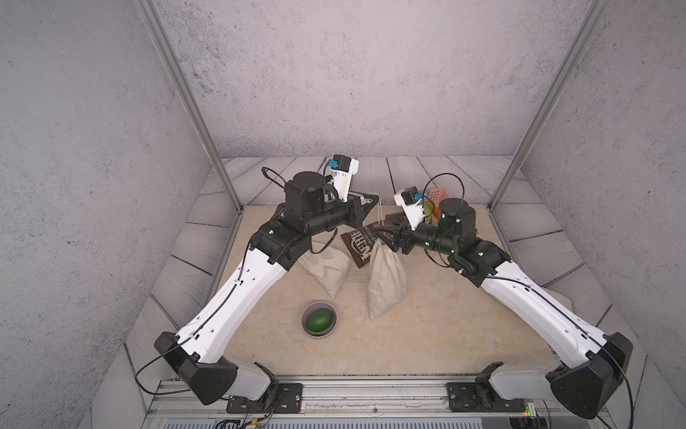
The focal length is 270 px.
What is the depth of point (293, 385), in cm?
76.2
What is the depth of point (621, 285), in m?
0.682
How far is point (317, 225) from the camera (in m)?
0.517
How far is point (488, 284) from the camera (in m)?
0.500
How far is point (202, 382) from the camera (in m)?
0.391
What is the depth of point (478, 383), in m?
0.678
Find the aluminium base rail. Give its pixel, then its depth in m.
(384, 395), 0.758 m
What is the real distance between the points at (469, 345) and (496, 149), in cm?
73.3
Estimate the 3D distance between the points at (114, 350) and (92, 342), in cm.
7.0
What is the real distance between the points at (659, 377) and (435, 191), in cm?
83.3
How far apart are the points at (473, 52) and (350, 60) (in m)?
0.370
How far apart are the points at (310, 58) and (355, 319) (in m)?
0.838
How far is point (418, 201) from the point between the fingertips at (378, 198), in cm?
9.2
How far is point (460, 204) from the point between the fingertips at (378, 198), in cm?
17.9
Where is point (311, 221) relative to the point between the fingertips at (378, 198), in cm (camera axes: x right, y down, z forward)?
-13.8, 5.6, -11.4
